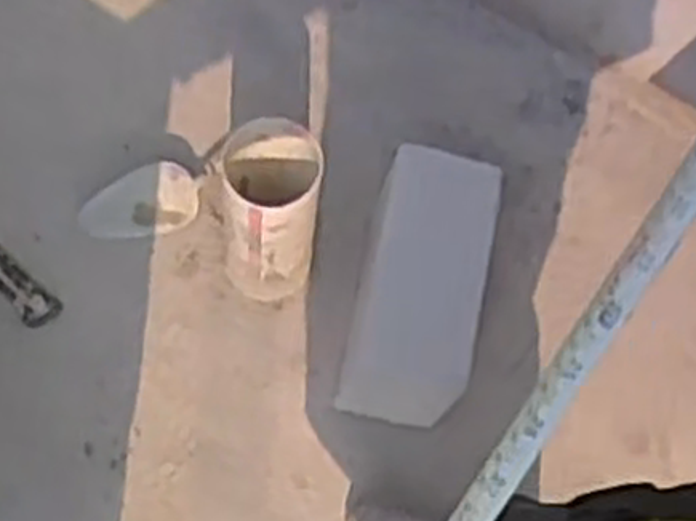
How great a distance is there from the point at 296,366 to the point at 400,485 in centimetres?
16.2

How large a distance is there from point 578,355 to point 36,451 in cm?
91.6

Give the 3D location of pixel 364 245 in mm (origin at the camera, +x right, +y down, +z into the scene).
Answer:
(16, -17, 1366)

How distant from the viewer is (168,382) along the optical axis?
1.28 meters

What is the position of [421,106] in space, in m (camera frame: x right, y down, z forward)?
(0.082, -0.176, 1.414)

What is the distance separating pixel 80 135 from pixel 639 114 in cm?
62.6

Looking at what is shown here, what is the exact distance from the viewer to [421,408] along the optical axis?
126.3 centimetres

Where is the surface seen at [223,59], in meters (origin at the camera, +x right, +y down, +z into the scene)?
(-0.146, -0.234, 1.420)

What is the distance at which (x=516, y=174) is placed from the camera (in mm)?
1376

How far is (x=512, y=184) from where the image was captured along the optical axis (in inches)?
53.95

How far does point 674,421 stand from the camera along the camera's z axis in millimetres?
1339

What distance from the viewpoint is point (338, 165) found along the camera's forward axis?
1.38 metres

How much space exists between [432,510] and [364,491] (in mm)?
71

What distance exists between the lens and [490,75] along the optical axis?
1.48 meters

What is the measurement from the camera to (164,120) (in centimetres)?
138.6

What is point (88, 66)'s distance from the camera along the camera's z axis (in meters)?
1.40

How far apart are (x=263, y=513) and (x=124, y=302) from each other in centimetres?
27.5
